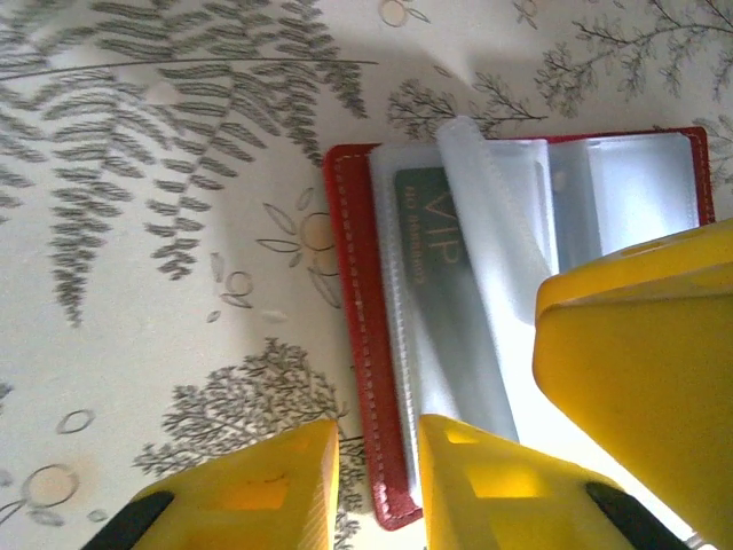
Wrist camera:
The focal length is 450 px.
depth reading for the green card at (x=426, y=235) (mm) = 117
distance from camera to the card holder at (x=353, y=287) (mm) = 114
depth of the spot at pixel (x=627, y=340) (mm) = 61
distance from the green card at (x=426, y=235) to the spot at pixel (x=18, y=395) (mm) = 98
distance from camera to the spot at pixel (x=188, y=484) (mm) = 66
